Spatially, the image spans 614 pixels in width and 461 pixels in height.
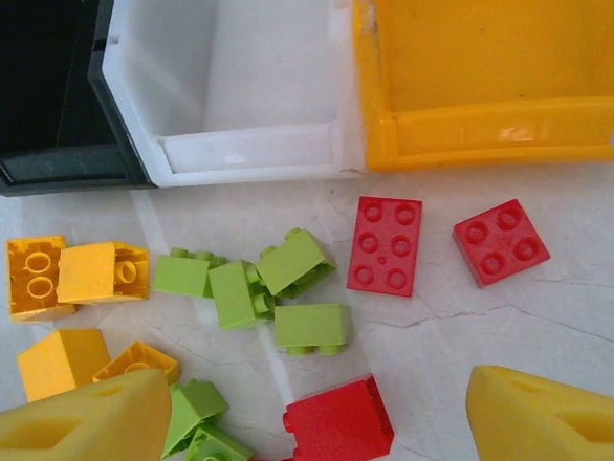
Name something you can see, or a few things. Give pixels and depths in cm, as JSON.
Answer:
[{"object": "orange bin", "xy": [505, 128], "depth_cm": 17.9}, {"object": "red lego", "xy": [340, 427], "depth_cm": 17.7}]

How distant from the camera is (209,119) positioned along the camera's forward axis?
0.27 m

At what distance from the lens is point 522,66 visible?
0.22m

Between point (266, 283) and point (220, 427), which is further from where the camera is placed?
point (220, 427)

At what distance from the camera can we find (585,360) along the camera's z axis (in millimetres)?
184

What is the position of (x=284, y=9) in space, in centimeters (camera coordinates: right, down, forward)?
(-1.5, -14.6, 27.2)

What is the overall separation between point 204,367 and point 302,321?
0.258 ft

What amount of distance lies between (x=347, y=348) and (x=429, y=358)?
41 millimetres

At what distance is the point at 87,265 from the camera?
0.23 m

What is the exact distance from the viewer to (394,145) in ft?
0.63

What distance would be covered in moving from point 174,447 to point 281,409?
0.06 m

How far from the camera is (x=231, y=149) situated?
0.21 meters

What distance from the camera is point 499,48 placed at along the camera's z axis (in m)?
0.22

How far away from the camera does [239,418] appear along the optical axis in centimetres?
22.2

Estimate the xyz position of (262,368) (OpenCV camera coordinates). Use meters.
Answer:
(-0.024, 0.076, 0.225)

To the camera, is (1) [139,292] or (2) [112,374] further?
(1) [139,292]

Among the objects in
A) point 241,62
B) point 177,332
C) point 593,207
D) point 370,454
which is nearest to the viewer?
point 370,454

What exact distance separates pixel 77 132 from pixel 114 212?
72 millimetres
